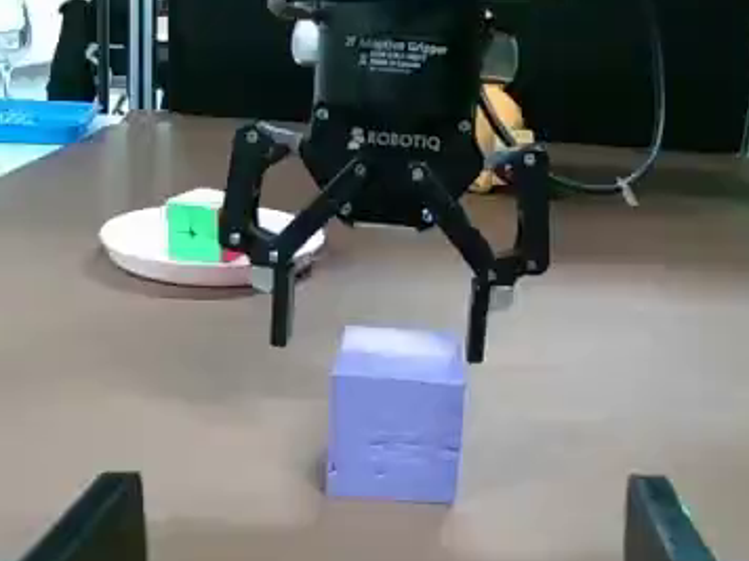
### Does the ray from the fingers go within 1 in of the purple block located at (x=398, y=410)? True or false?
false

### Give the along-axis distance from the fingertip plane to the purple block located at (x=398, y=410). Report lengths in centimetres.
approximately 19.4 cm

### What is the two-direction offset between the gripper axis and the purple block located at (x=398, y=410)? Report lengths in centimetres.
left: 1.0 cm, then down: 5.7 cm

